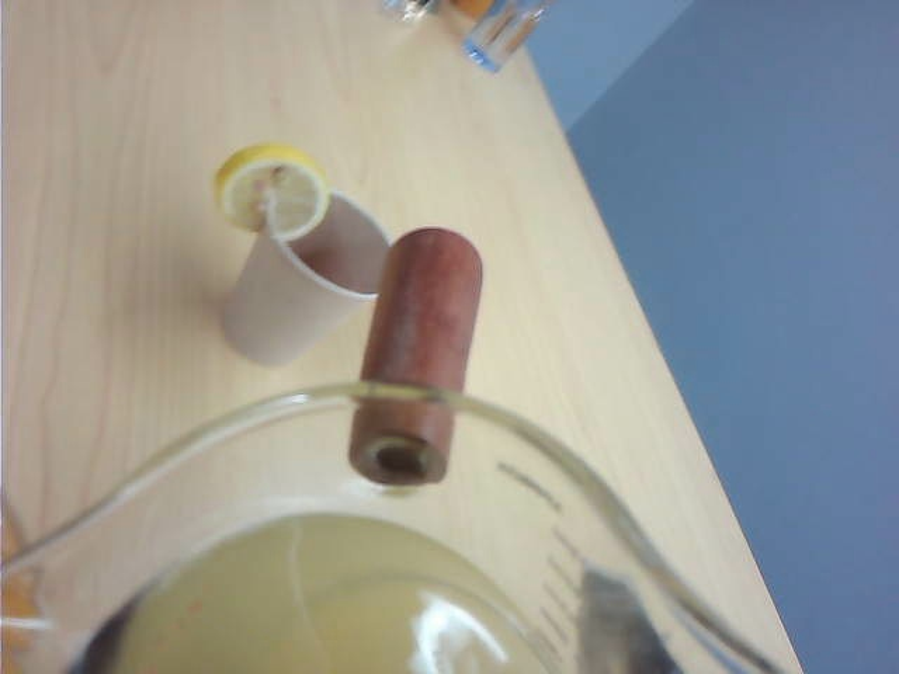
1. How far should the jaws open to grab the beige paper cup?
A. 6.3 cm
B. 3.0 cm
A
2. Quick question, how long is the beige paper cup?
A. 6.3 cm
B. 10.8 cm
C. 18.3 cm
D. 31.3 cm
B
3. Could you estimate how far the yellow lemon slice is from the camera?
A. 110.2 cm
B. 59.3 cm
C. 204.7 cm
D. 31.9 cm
D
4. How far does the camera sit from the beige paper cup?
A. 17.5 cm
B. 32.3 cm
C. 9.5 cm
B
